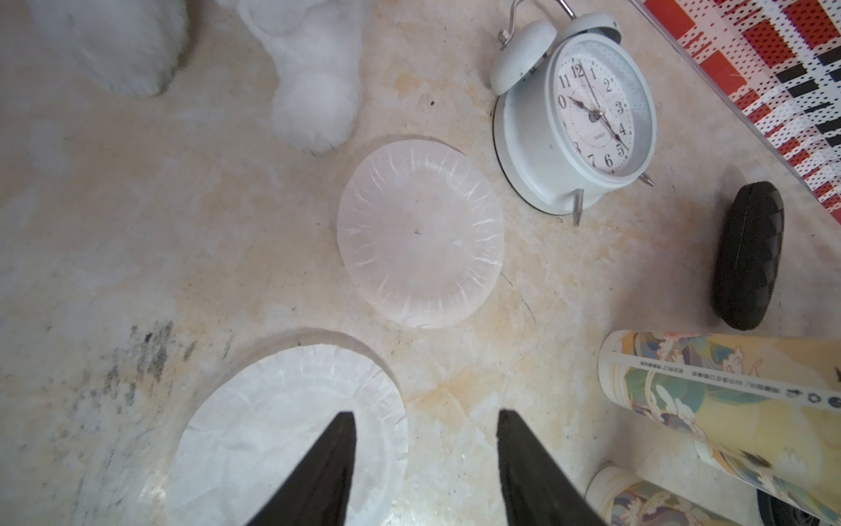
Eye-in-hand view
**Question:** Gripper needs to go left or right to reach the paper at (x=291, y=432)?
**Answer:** Left

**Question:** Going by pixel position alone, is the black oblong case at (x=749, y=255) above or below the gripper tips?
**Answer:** Above

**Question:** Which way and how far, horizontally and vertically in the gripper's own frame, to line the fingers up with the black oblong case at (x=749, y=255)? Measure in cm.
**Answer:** Right: 32.7 centimeters / down: 4.3 centimeters

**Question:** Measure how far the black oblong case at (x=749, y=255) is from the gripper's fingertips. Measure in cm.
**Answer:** 38.8 centimeters

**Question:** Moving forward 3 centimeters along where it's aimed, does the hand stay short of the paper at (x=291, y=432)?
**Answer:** Yes

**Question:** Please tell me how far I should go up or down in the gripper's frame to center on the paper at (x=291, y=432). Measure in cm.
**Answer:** Down: 6.5 centimeters

